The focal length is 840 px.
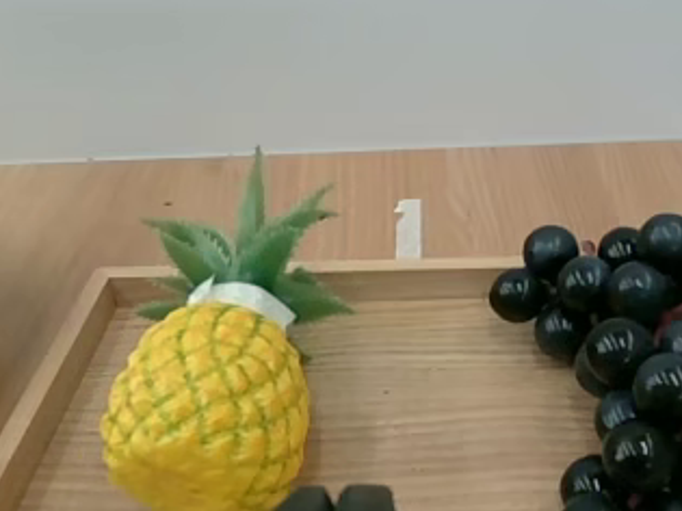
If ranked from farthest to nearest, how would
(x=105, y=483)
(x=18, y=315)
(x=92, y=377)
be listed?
1. (x=18, y=315)
2. (x=92, y=377)
3. (x=105, y=483)

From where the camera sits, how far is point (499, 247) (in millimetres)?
391

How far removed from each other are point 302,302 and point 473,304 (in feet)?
0.272

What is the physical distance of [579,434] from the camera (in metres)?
0.275

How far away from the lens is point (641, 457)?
218 millimetres

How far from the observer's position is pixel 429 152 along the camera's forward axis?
0.480 metres

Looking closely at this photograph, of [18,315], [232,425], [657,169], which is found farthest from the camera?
[657,169]

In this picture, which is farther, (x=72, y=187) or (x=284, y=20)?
(x=72, y=187)

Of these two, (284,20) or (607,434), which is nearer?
(607,434)

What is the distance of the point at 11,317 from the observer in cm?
38.2

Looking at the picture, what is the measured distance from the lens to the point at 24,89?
0.487 m

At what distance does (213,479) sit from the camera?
23.2 cm

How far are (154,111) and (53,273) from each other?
0.402 feet

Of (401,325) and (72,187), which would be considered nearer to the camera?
(401,325)

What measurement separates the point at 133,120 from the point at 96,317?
7.05 inches

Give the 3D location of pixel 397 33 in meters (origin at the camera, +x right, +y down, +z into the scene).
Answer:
(0.031, -0.117, 0.450)

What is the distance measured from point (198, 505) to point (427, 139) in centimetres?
29.4

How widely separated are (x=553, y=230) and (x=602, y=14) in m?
0.183

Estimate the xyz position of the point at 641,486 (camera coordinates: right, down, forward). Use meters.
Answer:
(0.081, 0.062, 0.217)

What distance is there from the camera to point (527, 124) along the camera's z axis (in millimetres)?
471

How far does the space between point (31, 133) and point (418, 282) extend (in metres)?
0.274

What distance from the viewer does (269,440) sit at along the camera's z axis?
0.771ft

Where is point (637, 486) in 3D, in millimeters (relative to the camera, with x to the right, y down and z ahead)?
(80, 63, 218)
